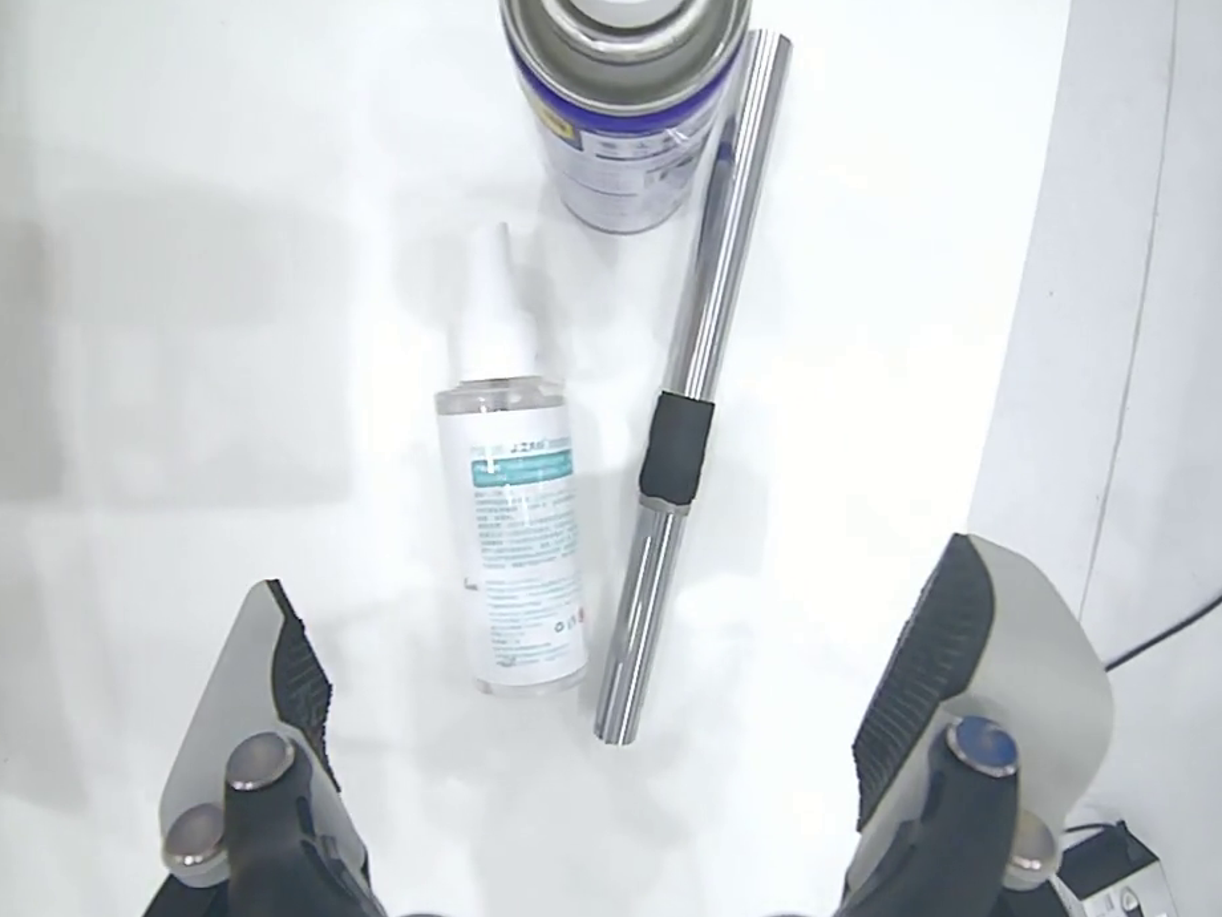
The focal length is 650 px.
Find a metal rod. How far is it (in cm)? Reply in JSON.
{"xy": [682, 413], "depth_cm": 20.1}
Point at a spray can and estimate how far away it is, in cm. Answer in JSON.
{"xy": [628, 40], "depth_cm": 10.7}
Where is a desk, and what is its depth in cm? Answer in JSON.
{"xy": [138, 146], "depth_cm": 19.7}
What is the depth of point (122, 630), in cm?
23.7
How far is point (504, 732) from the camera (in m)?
0.247
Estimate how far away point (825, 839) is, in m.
0.257
